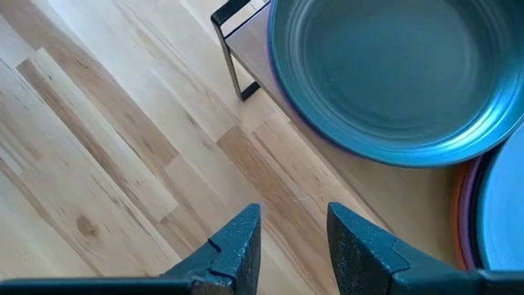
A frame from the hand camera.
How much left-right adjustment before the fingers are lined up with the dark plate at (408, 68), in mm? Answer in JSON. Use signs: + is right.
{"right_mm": 94}
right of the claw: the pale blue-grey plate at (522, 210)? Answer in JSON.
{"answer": true}
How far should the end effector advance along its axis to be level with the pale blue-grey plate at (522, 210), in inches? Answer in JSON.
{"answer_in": 3.5}
